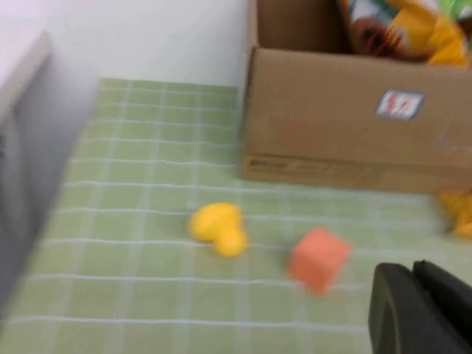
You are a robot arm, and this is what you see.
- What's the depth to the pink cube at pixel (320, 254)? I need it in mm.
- About 376 mm.
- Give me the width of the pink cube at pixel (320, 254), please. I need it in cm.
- About 4.1 cm.
